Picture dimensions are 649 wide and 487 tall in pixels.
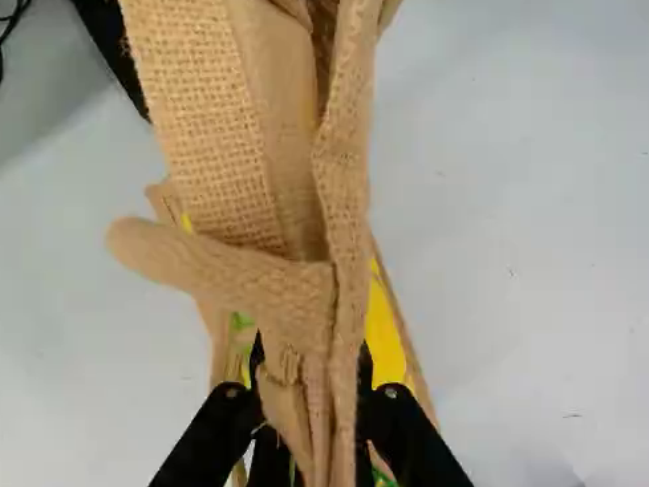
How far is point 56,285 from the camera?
0.54m

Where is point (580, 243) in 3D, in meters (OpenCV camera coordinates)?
(0.423, 0.001, 0.540)

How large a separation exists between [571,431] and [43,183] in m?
1.01

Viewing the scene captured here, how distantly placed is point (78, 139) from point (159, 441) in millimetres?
553

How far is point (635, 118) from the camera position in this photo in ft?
1.80

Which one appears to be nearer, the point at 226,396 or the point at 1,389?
the point at 226,396

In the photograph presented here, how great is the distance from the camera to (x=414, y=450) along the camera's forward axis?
0.330 ft

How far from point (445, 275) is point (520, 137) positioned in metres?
0.26

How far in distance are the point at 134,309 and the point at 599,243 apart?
795 mm

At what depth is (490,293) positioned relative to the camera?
536 millimetres

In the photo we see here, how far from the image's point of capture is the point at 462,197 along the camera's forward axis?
21.43 inches

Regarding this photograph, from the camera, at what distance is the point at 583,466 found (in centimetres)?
51.9

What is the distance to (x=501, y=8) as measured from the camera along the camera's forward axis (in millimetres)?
559

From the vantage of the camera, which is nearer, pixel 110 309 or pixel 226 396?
pixel 226 396

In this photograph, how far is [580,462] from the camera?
20.44 inches

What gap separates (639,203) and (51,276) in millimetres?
1019

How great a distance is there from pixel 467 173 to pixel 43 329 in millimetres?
792

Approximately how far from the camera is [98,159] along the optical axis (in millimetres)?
549

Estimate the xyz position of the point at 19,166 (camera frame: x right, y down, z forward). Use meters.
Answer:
(-0.554, -0.140, 0.550)

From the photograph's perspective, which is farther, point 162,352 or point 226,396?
point 162,352

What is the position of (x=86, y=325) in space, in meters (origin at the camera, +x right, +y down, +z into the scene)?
(-0.422, 0.147, 0.534)
